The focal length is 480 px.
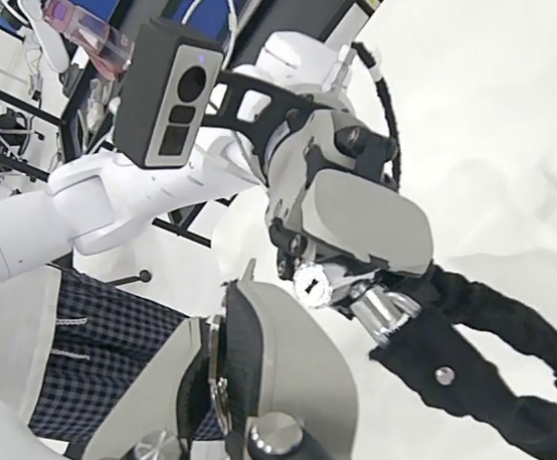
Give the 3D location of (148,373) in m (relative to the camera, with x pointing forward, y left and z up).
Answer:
(0.103, 0.030, -0.032)

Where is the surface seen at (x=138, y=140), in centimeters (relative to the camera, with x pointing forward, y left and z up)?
(25.3, 7.4, 4.5)

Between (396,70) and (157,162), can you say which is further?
(396,70)

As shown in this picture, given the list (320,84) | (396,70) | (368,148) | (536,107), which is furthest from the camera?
(396,70)

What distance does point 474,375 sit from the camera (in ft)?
0.658

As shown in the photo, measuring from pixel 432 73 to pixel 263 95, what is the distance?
1.461 feet

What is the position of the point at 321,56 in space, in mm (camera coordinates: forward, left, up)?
(386, -28, 126)

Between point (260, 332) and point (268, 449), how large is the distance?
0.099 ft

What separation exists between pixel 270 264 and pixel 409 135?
28.1 centimetres

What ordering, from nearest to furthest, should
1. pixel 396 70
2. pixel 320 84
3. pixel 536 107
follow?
pixel 320 84 → pixel 536 107 → pixel 396 70

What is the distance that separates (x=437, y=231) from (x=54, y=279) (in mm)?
711

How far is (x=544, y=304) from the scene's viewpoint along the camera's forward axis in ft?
1.589

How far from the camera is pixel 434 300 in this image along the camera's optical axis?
213mm

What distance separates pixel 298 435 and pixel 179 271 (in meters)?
1.999

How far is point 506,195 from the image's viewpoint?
1.823 ft

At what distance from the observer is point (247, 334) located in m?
0.108

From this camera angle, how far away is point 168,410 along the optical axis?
0.093 m

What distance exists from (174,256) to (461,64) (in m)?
1.608

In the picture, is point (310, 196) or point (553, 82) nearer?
point (310, 196)

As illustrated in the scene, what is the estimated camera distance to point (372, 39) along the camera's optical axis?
2.658ft

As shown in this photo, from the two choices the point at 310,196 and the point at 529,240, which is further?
the point at 529,240

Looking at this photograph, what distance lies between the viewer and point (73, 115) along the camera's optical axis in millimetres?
1290

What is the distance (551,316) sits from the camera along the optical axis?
1.558 ft
